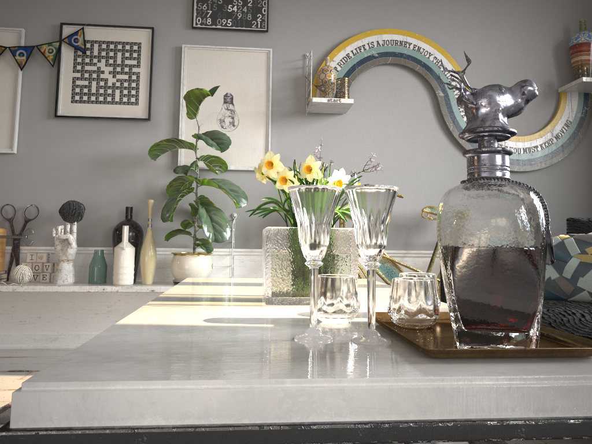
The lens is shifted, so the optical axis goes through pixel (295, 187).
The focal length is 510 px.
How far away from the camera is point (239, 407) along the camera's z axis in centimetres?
53

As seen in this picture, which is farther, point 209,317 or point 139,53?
point 139,53

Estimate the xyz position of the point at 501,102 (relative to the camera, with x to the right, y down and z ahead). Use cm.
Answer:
(29, -12, 73)

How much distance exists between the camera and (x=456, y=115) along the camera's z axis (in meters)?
3.40

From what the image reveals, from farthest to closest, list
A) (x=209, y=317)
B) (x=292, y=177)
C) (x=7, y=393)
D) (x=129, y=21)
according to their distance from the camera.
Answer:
(x=129, y=21) → (x=7, y=393) → (x=292, y=177) → (x=209, y=317)

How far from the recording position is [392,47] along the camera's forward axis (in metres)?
3.41

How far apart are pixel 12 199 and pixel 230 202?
132 cm

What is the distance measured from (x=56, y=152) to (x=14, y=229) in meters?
0.52

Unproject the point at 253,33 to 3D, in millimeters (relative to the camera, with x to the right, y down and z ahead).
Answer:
(-280, -1012, 3365)

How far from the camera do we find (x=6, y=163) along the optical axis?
3134 mm

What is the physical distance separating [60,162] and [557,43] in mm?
3409

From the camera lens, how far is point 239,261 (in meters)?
3.20

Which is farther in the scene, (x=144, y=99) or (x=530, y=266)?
(x=144, y=99)

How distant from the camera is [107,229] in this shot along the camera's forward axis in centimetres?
315

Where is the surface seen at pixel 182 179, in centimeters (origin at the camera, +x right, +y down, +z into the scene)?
(-69, -5, 310)

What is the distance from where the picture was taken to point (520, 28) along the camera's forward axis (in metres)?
3.55

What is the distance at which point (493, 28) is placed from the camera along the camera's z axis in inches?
139

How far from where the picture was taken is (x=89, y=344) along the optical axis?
70cm

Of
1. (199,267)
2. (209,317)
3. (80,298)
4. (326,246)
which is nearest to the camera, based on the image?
(326,246)

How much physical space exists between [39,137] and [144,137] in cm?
64

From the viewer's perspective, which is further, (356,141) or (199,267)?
(356,141)

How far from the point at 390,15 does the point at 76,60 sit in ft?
6.79

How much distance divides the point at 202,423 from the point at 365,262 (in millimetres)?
334
